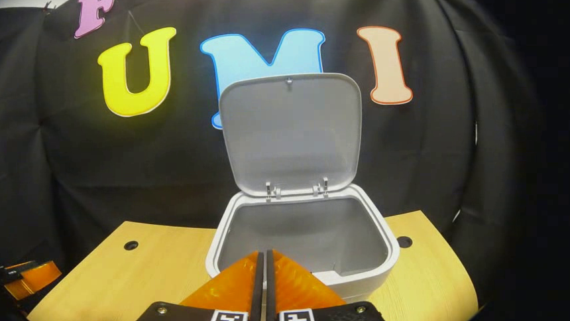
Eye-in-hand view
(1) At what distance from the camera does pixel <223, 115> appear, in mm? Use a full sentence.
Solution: The z-distance from the camera to pixel <223, 115> is 262 millimeters.
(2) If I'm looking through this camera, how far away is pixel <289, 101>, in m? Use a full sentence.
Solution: The camera is separated from pixel <289, 101> by 0.257 meters.
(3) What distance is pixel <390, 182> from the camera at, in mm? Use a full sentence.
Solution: The distance between the lens and pixel <390, 182> is 606 millimeters.
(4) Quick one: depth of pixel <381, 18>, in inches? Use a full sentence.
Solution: Seen from the camera, pixel <381, 18> lies at a depth of 17.3 inches.
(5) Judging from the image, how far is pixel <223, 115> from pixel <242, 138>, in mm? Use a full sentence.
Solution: The distance from pixel <223, 115> to pixel <242, 138> is 45 millimeters.
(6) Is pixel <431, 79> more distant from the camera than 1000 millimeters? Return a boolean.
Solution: false
